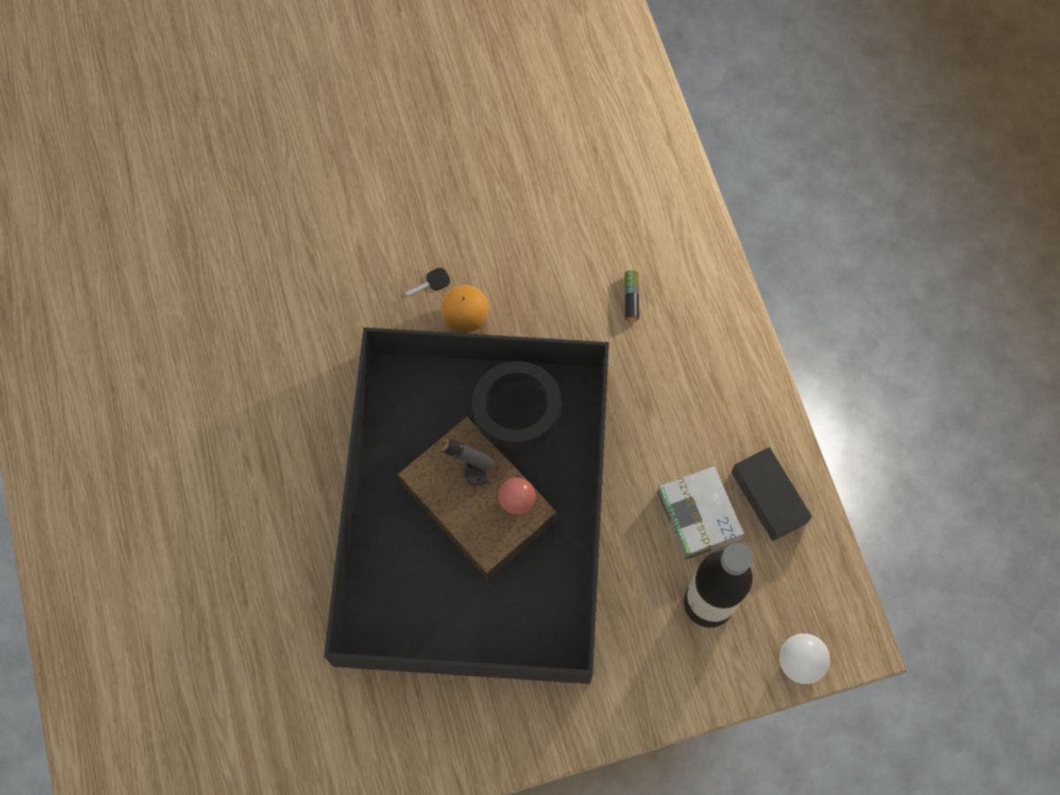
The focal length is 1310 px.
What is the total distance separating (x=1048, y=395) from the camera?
2535 millimetres

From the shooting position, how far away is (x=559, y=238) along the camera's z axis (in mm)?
1726

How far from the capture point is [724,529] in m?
1.559

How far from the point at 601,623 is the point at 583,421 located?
0.252 meters

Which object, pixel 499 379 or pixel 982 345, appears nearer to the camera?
pixel 499 379

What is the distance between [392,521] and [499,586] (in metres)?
0.153

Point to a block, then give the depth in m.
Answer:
(771,494), 1.570 m

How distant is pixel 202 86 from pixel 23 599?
729mm

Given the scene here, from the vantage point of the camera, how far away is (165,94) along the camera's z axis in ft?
5.913

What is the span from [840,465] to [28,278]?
4.895 ft

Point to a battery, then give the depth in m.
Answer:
[467, 454], 1.537 m

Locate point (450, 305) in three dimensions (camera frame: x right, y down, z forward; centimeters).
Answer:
(-10.0, -11.5, 163.6)

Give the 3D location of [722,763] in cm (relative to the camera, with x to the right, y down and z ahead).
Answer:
(33.6, 64.0, 229.5)

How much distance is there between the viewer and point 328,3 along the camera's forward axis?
185.4 cm

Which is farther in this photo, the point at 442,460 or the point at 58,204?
the point at 58,204

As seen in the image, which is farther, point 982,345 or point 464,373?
point 982,345

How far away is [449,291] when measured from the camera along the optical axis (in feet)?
5.409

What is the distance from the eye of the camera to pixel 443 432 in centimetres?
162.8

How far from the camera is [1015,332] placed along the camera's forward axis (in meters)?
2.580
